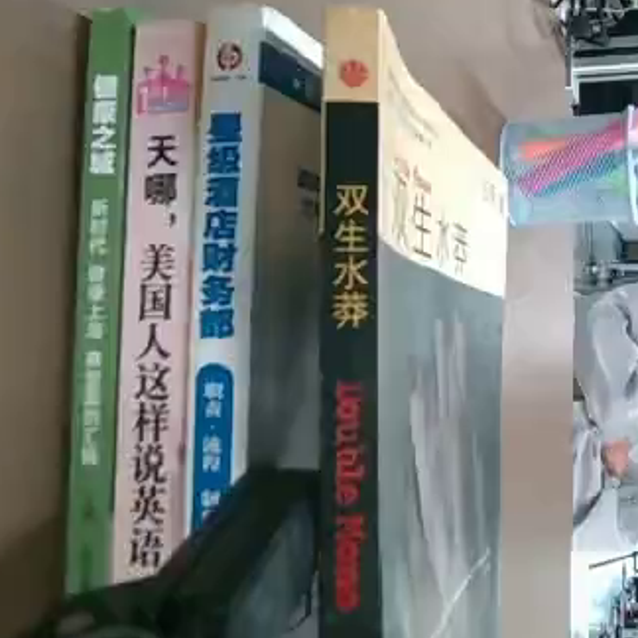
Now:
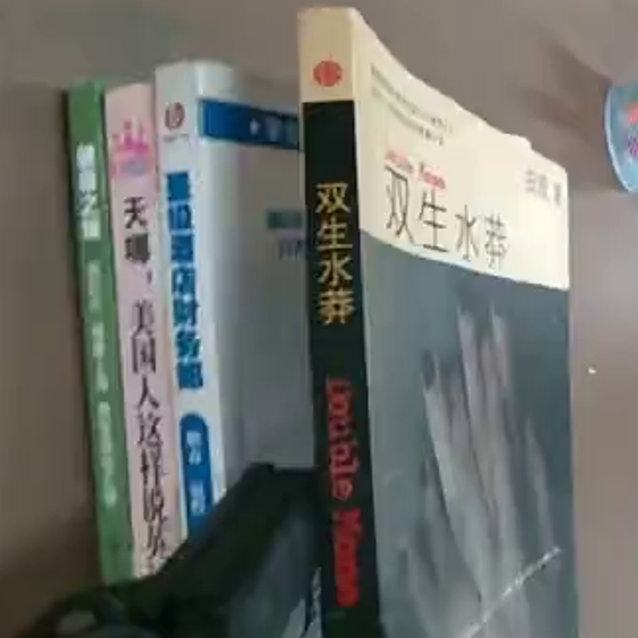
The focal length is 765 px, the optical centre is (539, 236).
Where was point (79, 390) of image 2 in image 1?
[62, 338]
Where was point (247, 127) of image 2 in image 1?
[291, 82]
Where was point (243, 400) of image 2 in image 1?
[268, 355]
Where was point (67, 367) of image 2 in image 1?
[54, 310]
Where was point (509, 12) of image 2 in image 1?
[437, 34]
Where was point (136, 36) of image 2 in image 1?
out of view
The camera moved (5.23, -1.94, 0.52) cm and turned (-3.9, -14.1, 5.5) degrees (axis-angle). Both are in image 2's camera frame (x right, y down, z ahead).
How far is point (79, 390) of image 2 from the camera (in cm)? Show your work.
Same point in image 1: (62, 338)
Lens distortion: small
Without the rotation = (62, 338) rotated by (3.9, 14.1, -5.5) degrees = (303, 309)
Disparity in x = 303 − 79 = 224 px
Pixels from centre = 303 − 539 = -236 px
Depth = (focal length × move right − pixels from centre × move ahead) / disparity = (765 × 5.23 − (-236) × 0.52) / 224 = (4000.95 − (-122.72)) / 224 = 4123.67 / 224 = 18.4 cm
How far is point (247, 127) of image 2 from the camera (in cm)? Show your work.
Same point in image 1: (291, 82)
Lens distortion: small
Without the rotation = (291, 82) rotated by (3.9, 14.1, -5.5) degrees = (470, 51)
Disparity in x = 470 − 247 = 223 px
Pixels from centre = 470 − 539 = -69 px
Depth = (focal length × move right − pixels from centre × move ahead) / disparity = (765 × 5.23 − (-69) × 0.52) / 223 = (4000.95 − (-35.88)) / 223 = 4036.83 / 223 = 18.1 cm
